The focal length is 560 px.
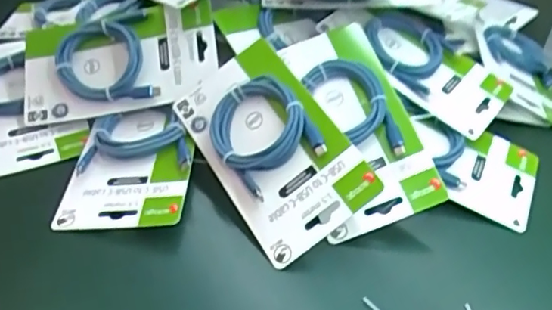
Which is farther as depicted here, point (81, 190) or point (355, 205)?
point (81, 190)

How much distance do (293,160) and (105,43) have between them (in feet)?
0.72

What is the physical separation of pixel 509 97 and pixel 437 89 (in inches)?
3.07

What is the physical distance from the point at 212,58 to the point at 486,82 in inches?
10.13

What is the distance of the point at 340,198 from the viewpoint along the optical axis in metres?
0.41

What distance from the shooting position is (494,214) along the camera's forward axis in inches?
17.79

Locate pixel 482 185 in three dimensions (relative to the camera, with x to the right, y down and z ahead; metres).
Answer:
(0.174, 0.026, 0.475)

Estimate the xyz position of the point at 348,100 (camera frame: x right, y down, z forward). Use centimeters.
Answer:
(6.1, -4.6, 47.0)

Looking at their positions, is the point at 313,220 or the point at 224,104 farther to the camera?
the point at 224,104

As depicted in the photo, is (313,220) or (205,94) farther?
(205,94)

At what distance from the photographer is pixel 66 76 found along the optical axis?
1.678 ft

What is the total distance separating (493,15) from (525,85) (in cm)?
14.8

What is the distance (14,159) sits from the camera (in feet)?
1.60

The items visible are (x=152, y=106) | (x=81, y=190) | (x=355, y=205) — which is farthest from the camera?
(x=152, y=106)

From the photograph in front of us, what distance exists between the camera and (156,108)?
1.659 feet

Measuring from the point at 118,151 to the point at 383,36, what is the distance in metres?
0.27

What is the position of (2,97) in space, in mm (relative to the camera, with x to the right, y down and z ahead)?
(-251, -52, 517)

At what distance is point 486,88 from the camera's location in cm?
52.7

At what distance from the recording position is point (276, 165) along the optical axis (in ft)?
1.44

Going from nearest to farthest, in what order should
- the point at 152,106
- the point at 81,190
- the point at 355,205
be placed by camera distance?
the point at 355,205 → the point at 81,190 → the point at 152,106

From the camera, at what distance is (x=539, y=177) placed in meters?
0.49

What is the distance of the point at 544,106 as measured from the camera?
56.1cm

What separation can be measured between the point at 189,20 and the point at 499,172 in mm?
302
